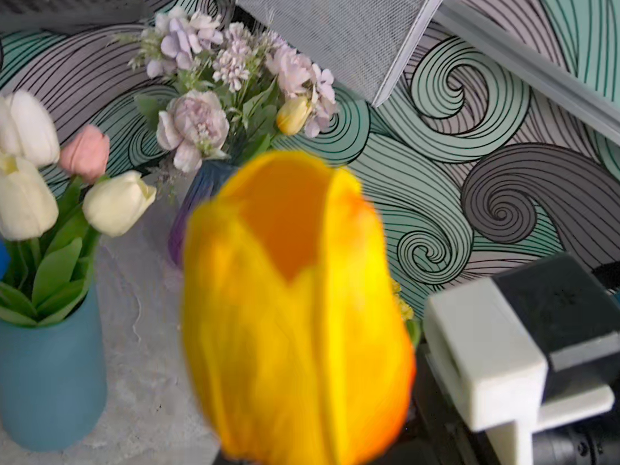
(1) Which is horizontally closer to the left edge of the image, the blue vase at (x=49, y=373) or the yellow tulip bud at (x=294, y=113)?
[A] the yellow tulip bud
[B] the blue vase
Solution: B
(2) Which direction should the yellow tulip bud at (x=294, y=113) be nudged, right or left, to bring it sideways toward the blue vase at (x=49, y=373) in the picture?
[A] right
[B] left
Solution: B
